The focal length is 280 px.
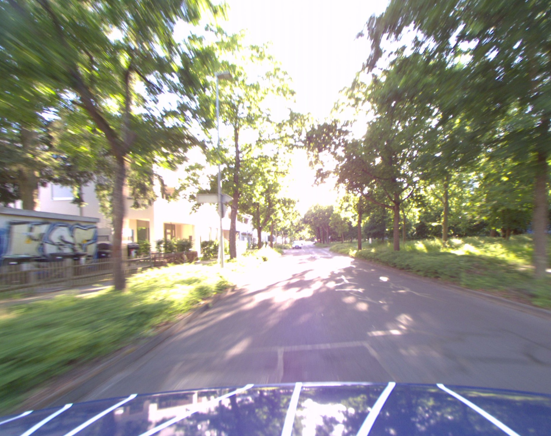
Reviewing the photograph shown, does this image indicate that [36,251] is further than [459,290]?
Yes

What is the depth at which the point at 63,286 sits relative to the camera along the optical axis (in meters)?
9.43

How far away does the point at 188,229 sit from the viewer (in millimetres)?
35891

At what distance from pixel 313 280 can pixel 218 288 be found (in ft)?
13.6

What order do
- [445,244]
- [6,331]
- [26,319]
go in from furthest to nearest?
[445,244]
[26,319]
[6,331]

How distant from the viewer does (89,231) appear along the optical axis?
14.7m

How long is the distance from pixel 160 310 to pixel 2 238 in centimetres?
912

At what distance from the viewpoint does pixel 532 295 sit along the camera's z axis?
5562 mm

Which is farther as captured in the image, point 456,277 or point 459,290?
point 456,277

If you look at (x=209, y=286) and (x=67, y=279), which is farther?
(x=67, y=279)

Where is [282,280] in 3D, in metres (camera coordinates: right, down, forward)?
(0.38, 2.75, 11.94)

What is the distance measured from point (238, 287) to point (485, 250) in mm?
14638

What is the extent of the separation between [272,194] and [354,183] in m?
8.66

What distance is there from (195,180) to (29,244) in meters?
9.67

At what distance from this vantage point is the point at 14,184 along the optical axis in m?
15.9

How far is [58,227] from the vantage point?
42.9ft

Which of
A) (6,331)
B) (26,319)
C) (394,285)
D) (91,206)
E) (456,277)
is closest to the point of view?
(6,331)

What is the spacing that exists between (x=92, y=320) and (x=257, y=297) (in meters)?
4.67

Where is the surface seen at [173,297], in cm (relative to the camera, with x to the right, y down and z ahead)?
(-226, 182, 633)

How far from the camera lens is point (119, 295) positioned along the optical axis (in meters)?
6.18

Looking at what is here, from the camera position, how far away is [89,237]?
1473 centimetres

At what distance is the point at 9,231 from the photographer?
11050 millimetres

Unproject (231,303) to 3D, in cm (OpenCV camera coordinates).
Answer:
(-120, 243, 779)
